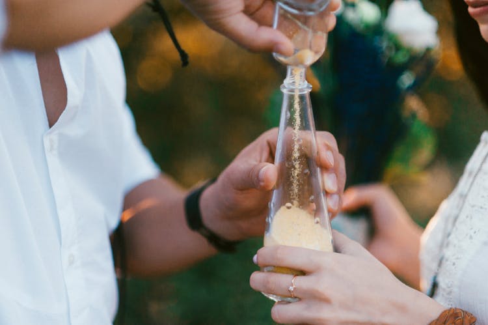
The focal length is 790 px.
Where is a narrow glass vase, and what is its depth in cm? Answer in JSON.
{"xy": [297, 178], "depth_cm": 67.2}
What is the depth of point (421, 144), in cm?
104.7
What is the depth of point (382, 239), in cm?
100.6
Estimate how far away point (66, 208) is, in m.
0.709
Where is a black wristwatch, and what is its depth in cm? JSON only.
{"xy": [199, 224], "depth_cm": 84.2}
